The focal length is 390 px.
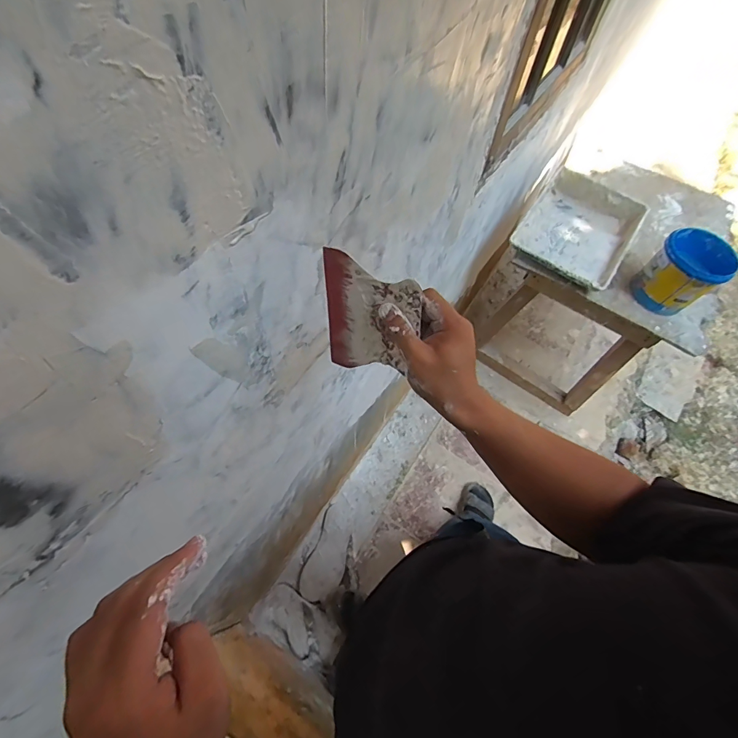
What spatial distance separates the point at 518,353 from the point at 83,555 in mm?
1563

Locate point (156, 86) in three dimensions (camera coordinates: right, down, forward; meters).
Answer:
(-0.100, -0.133, 0.184)

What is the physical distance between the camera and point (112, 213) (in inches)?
7.81

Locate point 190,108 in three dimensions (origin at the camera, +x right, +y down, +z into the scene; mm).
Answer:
(-93, -136, 205)

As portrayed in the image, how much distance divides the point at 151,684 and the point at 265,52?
0.33 m

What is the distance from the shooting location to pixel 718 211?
1.25 meters

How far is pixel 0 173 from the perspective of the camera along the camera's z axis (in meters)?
0.15

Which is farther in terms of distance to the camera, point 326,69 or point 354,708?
point 354,708

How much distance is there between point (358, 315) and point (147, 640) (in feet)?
0.90

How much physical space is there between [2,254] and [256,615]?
3.904ft

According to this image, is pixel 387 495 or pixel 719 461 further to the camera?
pixel 719 461

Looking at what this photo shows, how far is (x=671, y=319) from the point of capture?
103.6cm

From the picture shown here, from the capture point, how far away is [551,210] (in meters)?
1.17

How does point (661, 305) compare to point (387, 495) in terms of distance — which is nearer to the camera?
point (661, 305)

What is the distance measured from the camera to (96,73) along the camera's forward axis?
0.533ft

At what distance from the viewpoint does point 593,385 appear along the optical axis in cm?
131.5

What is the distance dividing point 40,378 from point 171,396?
0.349ft

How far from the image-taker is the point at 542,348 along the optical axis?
5.294 ft

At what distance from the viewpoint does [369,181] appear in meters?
0.41

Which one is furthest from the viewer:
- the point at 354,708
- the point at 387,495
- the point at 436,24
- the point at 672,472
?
the point at 672,472

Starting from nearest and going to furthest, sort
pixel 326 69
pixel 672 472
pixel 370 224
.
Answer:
pixel 326 69
pixel 370 224
pixel 672 472

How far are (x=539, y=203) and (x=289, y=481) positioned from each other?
1.05 meters

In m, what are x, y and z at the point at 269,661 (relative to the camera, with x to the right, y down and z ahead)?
(-0.231, 0.677, 0.899)
